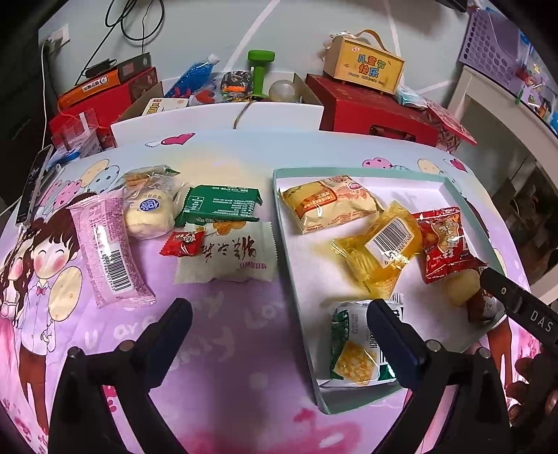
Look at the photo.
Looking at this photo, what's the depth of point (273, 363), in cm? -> Approximately 14.3 cm
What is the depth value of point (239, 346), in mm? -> Approximately 149 mm
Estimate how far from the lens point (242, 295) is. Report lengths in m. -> Approximately 0.172 m
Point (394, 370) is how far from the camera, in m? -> Approximately 0.070 m
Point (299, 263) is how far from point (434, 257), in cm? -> Approximately 14.4 cm
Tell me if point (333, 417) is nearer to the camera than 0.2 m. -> Yes
